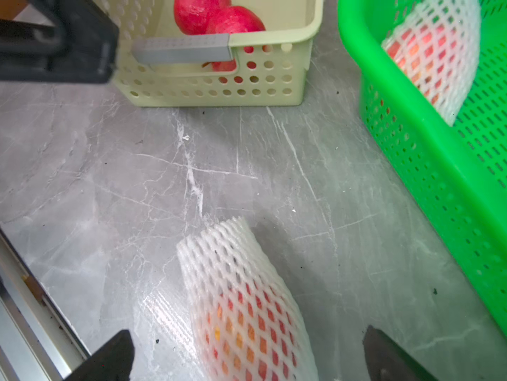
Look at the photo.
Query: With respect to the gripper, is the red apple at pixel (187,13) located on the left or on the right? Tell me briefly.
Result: From what I can see, left.
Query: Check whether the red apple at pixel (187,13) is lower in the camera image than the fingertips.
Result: No.
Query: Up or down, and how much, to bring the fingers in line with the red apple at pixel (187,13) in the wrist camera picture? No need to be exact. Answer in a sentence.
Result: Nudge it 143 mm up.
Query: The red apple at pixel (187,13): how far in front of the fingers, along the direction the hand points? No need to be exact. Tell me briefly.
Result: About 231 mm, forward only.
